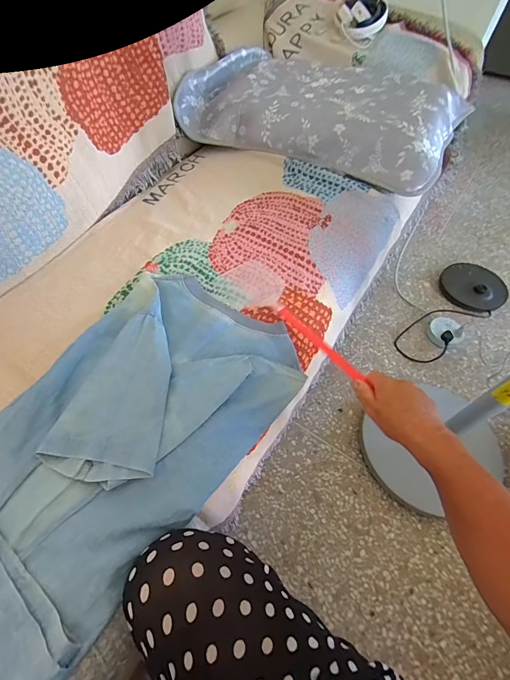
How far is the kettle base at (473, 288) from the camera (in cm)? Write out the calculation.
Edge pixels: (439, 276), (507, 299)
Actual size ≈ 24.5 cm
Apparent size = √((507 − 439)² + (299 − 276)²) = 72 px
Focal length ≈ 350 px
Depth = focal length × actual size ÷ apparent size = 350 × 24.5 ÷ 72 = 119.1 cm
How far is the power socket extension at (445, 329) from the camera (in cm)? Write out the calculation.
Edge pixels: (426, 330), (463, 330)
Actual size ≈ 11.5 cm
Apparent size = 463 − 426 = 37 px
Depth = focal length × actual size ÷ apparent size = 350 × 11.5 ÷ 37 = 108.8 cm
